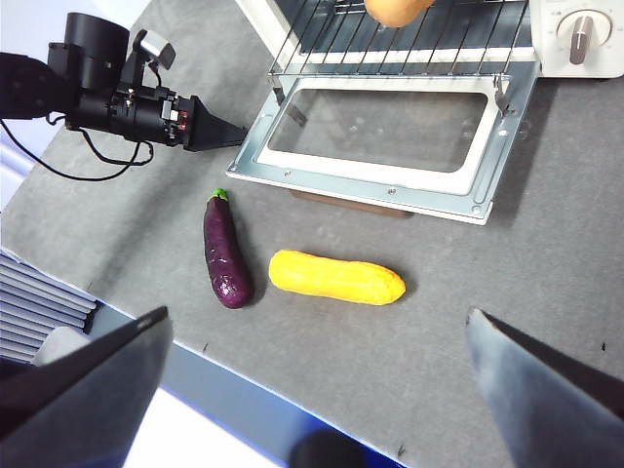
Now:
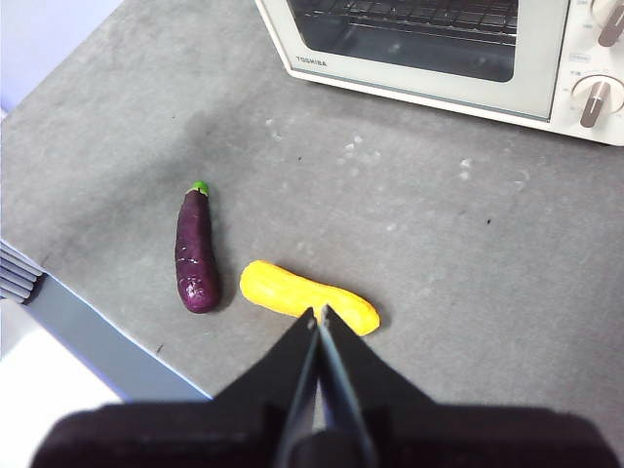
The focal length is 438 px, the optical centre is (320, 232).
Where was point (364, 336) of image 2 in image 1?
[392, 304]
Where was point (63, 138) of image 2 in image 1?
[90, 173]
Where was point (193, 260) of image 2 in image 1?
[222, 260]
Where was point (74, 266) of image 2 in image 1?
[117, 286]
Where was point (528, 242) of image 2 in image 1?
[540, 187]
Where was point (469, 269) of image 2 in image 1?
[485, 223]
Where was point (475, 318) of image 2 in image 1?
[498, 268]
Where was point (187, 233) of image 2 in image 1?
[214, 236]
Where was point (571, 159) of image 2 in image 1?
[571, 100]
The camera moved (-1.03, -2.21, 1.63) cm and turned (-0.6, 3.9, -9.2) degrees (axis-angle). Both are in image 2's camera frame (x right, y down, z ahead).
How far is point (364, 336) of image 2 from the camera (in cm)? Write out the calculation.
Same point in image 1: (392, 304)
Lens distortion: small
Corrected for the turn = (392, 304) rotated by (0.6, -3.9, 9.2) degrees = (350, 307)
Parallax in y = 307 - 336 = -29 px
Pixels from centre = 307 - 232 = 75 px
Depth = (focal length * move down - pixels from centre * move ahead) / parallax = (438 * (-2.21) - 75 * 1.63) / (-29) = (-967.98 - 122.25) / (-29) = -1090.23 / (-29) = 37.6 cm
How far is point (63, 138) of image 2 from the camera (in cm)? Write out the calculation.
Same point in image 1: (90, 173)
Lens distortion: small
Corrected for the turn = (90, 173) rotated by (0.6, -3.9, 9.2) degrees = (64, 126)
Parallax in y = 126 - 138 = -12 px
Pixels from centre = 126 - 232 = -106 px
Depth = (focal length * move down - pixels from centre * move ahead) / parallax = (438 * (-2.21) - (-106) * 1.63) / (-12) = (-967.98 - (-172.78)) / (-12) = -795.2 / (-12) = 66.3 cm
